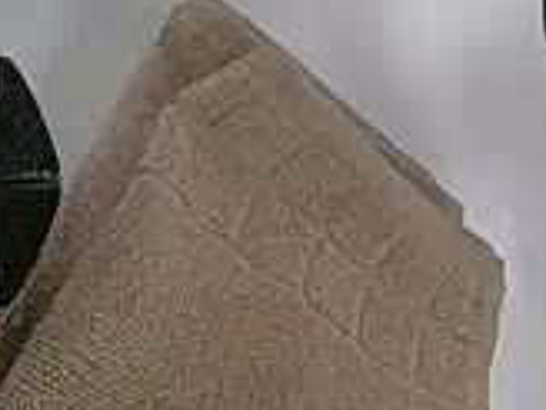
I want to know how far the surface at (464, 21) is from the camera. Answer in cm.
49cm.
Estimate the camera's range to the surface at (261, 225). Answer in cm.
28cm.
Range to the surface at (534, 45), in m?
0.54m.
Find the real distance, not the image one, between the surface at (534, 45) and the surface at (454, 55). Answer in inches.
5in.
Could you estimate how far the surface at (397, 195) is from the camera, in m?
0.32m.
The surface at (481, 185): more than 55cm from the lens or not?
No.
